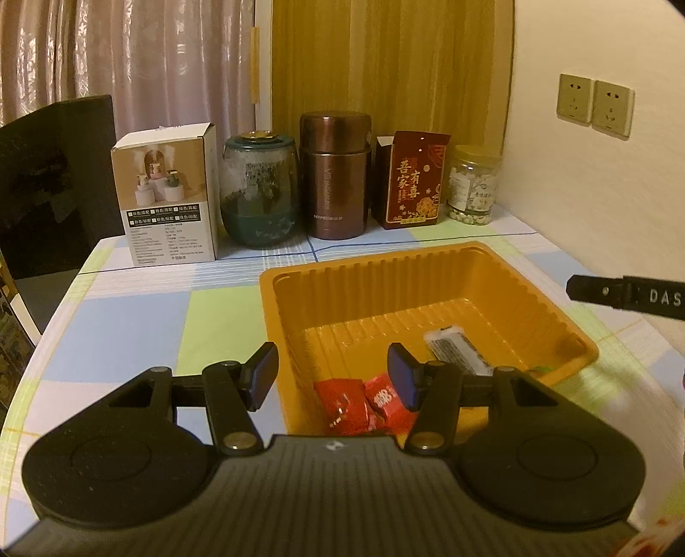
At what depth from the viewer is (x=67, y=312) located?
31.6 cm

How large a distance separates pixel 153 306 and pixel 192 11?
1217 mm

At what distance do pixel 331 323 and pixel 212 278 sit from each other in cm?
17.7

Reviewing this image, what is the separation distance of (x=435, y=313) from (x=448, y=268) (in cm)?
5.5

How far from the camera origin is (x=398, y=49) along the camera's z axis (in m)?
0.456

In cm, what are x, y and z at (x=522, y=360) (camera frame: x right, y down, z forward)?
(20.0, 9.5, 28.8)

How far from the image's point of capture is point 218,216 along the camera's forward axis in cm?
45.5

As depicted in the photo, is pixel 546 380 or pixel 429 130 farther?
pixel 429 130

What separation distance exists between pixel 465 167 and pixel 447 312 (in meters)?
0.313

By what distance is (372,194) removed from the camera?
1.811 feet

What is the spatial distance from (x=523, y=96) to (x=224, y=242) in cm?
66.0

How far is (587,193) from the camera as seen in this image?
0.427m

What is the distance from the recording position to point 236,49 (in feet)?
3.243

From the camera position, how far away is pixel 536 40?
1.387 ft

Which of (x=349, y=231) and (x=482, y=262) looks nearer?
(x=482, y=262)

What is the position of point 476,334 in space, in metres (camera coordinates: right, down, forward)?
(0.158, 0.070, 0.326)

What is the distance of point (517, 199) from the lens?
0.612m

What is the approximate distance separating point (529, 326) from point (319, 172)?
1.134 ft

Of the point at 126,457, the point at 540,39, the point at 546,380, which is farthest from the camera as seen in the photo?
the point at 540,39

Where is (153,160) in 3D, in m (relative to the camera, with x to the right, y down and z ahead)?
(-0.226, -0.139, 0.341)

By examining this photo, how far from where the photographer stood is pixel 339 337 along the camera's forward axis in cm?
32.5

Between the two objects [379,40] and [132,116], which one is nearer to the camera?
[379,40]

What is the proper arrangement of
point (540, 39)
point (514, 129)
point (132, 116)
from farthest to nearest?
point (132, 116) → point (514, 129) → point (540, 39)
